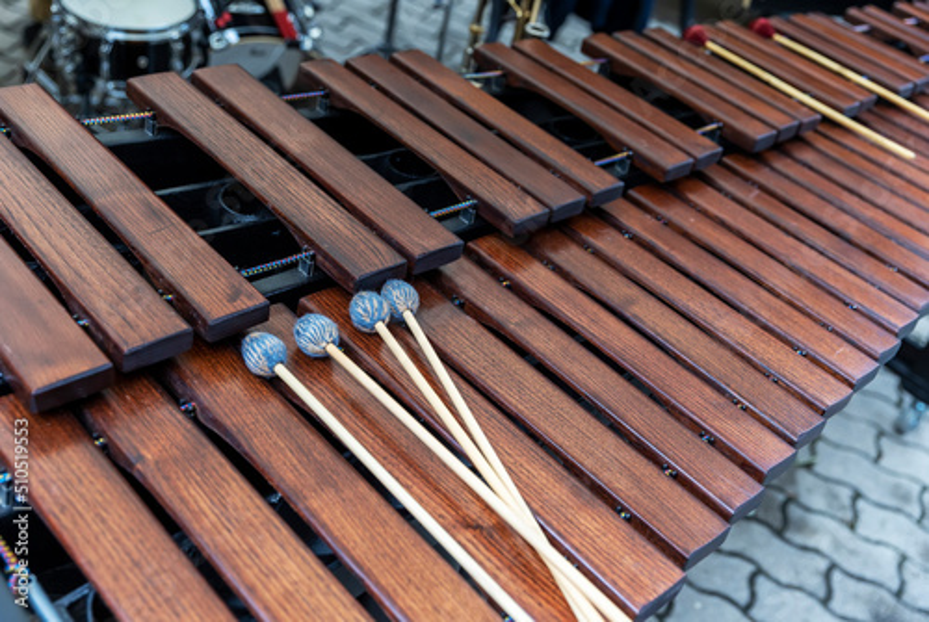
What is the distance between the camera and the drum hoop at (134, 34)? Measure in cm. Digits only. 342.5
